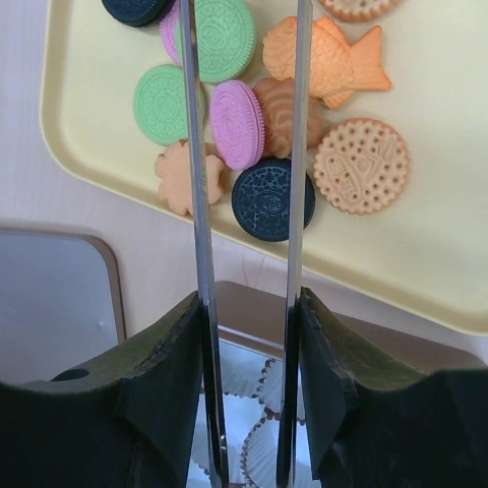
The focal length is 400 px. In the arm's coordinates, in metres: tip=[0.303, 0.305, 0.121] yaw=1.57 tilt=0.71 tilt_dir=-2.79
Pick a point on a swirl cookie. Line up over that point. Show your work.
Swirl cookie: at (275, 94)
Where the gripper would land: (302, 248)
Gap right in the image: about -0.008 m
Gap up in the image: about 0.081 m
Image right, in the arm's axes = (cos(yaw), sin(yaw)) = (cos(1.57), sin(1.57)) = (0.001, 1.000)
Image up, in the arm's axes = (-sin(yaw), cos(yaw)) = (-1.000, 0.001)
Move = gap right * image right + gap up * image up = -0.008 * (0.001, 1.000) + 0.081 * (-1.000, 0.001) = (-0.081, -0.008) m
New position = tip + move = (0.303, 0.305) + (-0.081, -0.008) = (0.222, 0.297) m
Length of the move = sqrt((-0.081)^2 + (-0.008)^2) = 0.081 m
Lined up to begin with (within 0.02 m)? 0.081 >= 0.02, so no
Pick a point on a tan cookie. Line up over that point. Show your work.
Tan cookie: at (362, 162)
Where the gripper would land: (302, 248)
Gap right in the image: about 0.034 m
Gap up in the image: about 0.048 m
Image right, in the arm's axes = (cos(yaw), sin(yaw)) = (cos(1.57), sin(1.57)) = (0.001, 1.000)
Image up, in the arm's axes = (-sin(yaw), cos(yaw)) = (-1.000, 0.001)
Move = gap right * image right + gap up * image up = 0.034 * (0.001, 1.000) + 0.048 * (-1.000, 0.001) = (-0.048, 0.034) m
New position = tip + move = (0.303, 0.305) + (-0.048, 0.034) = (0.255, 0.339) m
Length of the move = sqrt((-0.048)^2 + 0.034^2) = 0.059 m
Lined up to begin with (within 0.02 m)? 0.059 >= 0.02, so no
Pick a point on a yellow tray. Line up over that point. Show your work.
Yellow tray: at (482, 243)
Where the gripper would land: (302, 248)
Gap right in the image: about 0.095 m
Gap up in the image: about 0.007 m
Image right, in the arm's axes = (cos(yaw), sin(yaw)) = (cos(1.57), sin(1.57)) = (0.001, 1.000)
Image up, in the arm's axes = (-sin(yaw), cos(yaw)) = (-1.000, 0.001)
Move = gap right * image right + gap up * image up = 0.095 * (0.001, 1.000) + 0.007 * (-1.000, 0.001) = (-0.007, 0.095) m
New position = tip + move = (0.303, 0.305) + (-0.007, 0.095) = (0.296, 0.400) m
Length of the move = sqrt((-0.007)^2 + 0.095^2) = 0.095 m
Lined up to begin with (within 0.02 m)? 0.095 >= 0.02, so no
